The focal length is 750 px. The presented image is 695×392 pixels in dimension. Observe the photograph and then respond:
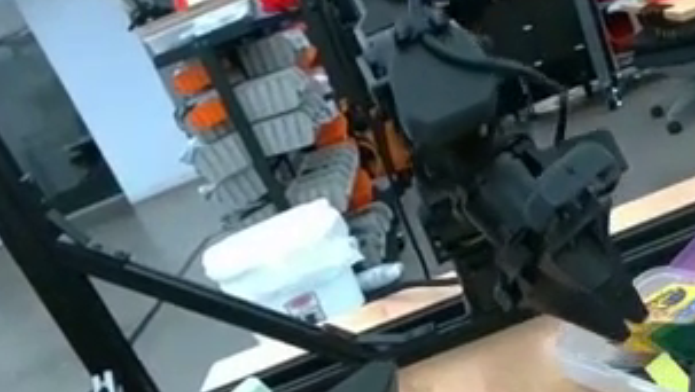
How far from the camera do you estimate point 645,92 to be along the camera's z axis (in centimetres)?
419.5

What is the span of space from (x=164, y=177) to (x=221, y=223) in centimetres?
295.5

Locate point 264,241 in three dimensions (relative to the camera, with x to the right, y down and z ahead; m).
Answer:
(-0.244, 0.147, 2.367)

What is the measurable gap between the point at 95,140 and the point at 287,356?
16.854ft

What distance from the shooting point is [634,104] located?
13.558 ft

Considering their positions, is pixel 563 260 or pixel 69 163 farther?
pixel 69 163

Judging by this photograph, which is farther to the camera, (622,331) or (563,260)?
(622,331)

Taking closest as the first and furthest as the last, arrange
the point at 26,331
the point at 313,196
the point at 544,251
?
1. the point at 544,251
2. the point at 313,196
3. the point at 26,331

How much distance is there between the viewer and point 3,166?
67.9cm

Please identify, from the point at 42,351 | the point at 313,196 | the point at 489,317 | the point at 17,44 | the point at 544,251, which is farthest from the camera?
the point at 17,44

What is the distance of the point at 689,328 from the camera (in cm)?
47.9

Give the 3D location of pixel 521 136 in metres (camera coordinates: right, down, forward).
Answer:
(0.118, -0.040, 0.492)

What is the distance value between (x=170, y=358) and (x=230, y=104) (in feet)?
3.915

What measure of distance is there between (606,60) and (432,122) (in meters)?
4.176

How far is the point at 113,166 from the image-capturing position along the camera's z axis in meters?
5.682

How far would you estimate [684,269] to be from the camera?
0.559m

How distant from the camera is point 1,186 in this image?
0.680 m

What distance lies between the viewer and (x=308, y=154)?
3.064m

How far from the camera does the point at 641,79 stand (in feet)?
14.161

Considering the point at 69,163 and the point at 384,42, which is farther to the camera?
the point at 69,163

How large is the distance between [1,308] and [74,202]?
3.055ft

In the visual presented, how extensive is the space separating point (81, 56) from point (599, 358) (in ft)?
17.987

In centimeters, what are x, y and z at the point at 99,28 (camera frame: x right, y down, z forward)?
(-164.3, -112.1, 550.9)
